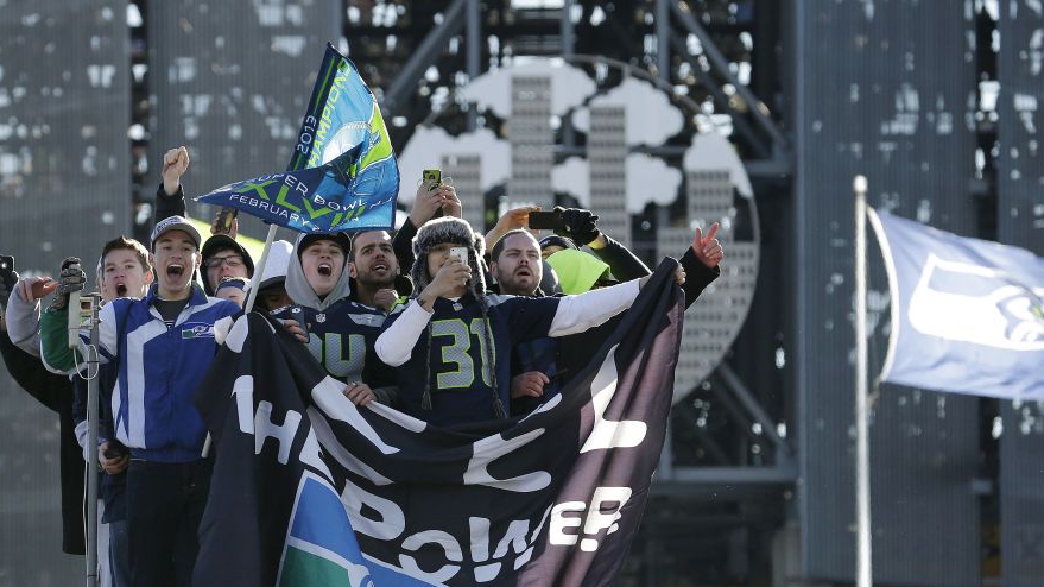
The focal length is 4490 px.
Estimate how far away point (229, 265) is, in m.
19.984
